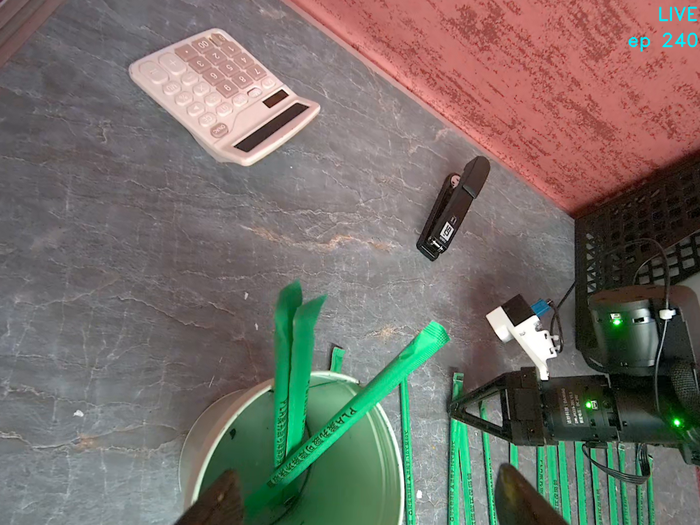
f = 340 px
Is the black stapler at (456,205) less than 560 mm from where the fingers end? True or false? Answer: true
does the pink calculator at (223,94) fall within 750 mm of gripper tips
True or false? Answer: true
